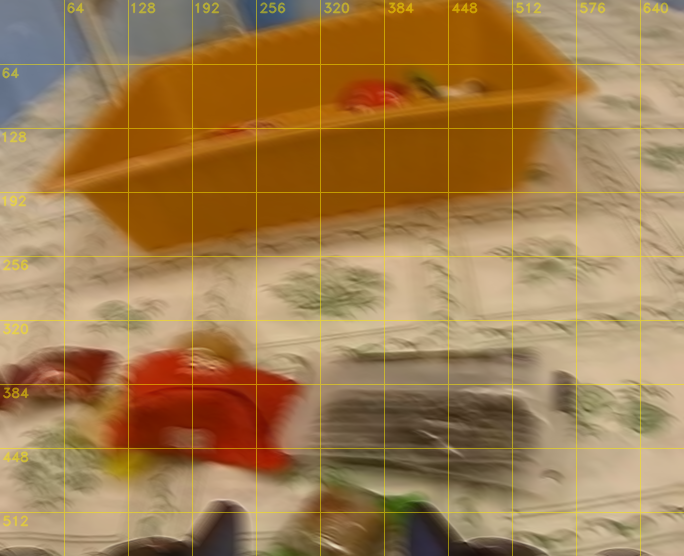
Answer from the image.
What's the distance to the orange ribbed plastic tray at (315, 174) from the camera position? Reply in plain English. 292 millimeters, roughly.
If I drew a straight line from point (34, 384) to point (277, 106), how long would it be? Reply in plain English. Looks like 287 millimeters.
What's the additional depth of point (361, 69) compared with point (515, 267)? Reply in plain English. Depth difference is 180 millimeters.
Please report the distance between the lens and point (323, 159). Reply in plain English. Close to 285 millimeters.
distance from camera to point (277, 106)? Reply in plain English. Approximately 449 millimeters.
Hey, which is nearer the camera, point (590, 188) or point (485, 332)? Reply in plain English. Closer: point (485, 332)
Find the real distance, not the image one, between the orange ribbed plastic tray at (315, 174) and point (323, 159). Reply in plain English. 10 millimeters or so.
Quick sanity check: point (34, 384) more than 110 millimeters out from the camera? yes
